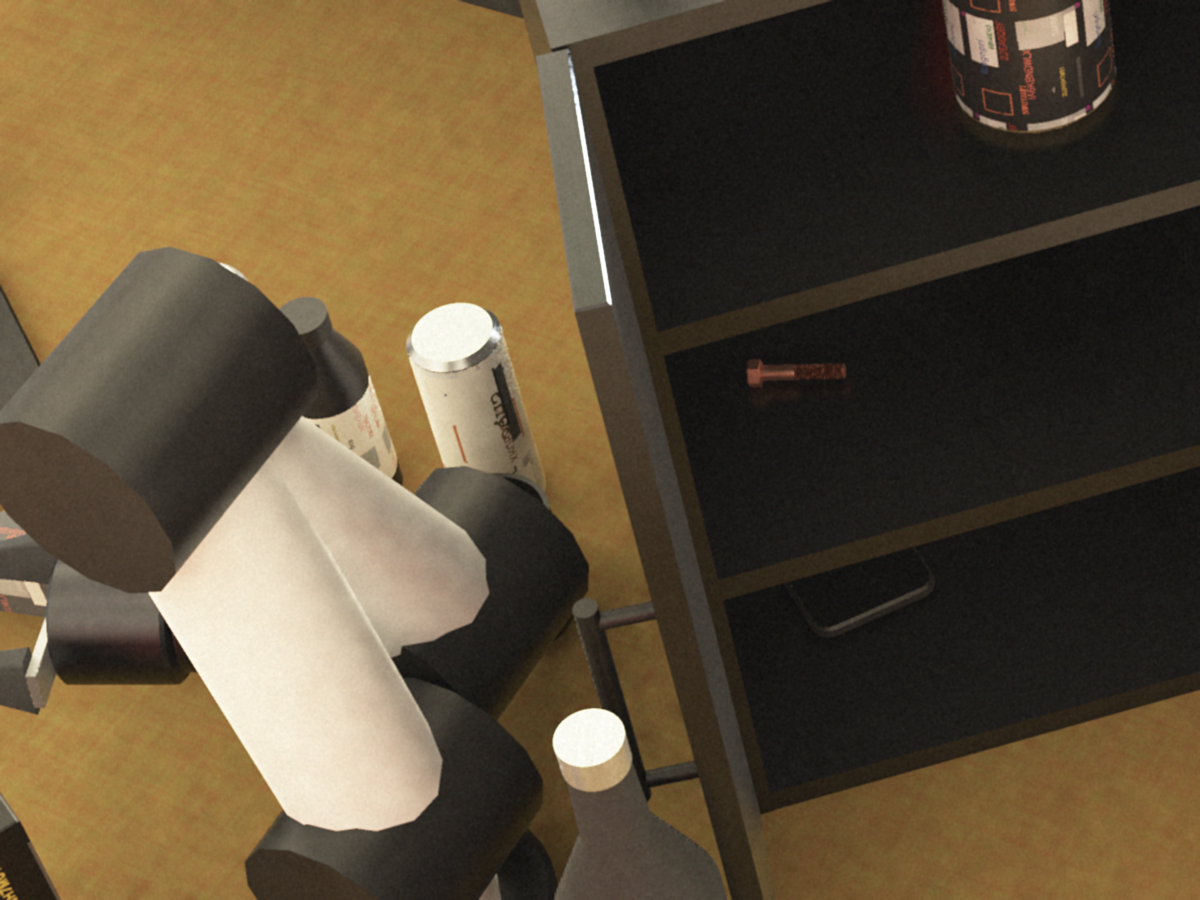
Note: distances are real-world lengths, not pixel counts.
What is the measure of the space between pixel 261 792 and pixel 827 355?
394 mm

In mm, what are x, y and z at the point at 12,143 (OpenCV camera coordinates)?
(-396, -206, 2175)

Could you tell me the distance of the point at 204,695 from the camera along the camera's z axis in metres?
1.798

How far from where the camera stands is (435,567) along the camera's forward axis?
1.561 m

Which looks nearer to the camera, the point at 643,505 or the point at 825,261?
the point at 643,505

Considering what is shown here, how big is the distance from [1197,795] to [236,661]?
50.2cm

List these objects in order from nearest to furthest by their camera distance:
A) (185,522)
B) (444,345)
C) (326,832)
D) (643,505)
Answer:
(643,505) < (185,522) < (326,832) < (444,345)

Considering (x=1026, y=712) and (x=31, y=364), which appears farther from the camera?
(x=31, y=364)

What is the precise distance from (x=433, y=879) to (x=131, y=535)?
0.846ft

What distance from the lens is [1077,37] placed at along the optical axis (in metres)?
1.429

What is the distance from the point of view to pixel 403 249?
6.647 ft

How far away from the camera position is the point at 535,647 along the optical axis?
163.4cm

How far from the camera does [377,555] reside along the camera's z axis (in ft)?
4.972

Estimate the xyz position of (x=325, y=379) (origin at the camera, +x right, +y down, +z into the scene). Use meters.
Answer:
(-0.153, -0.039, 1.798)

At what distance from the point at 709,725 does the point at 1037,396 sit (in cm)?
30.7

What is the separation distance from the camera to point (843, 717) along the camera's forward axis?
1684mm

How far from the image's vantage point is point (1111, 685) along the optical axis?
1.666 m

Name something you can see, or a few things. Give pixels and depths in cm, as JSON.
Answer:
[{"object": "can", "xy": [472, 392], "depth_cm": 176.4}]
